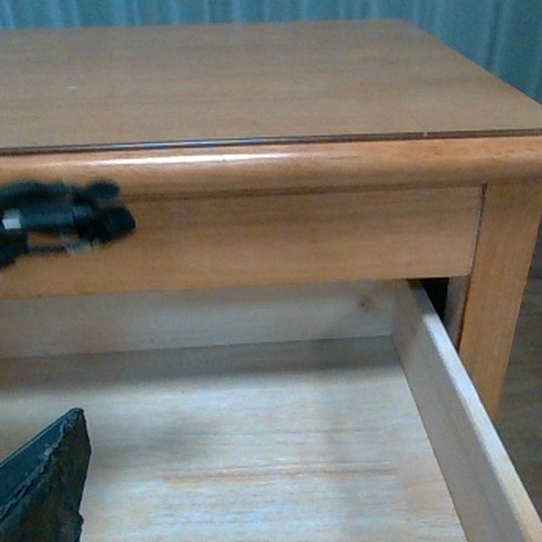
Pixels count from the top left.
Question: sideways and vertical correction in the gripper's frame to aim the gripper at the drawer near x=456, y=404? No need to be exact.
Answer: It's 9 centimeters to the right and 17 centimeters down in the gripper's frame.

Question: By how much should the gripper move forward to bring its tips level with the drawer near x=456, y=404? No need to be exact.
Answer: Roughly 20 centimeters.

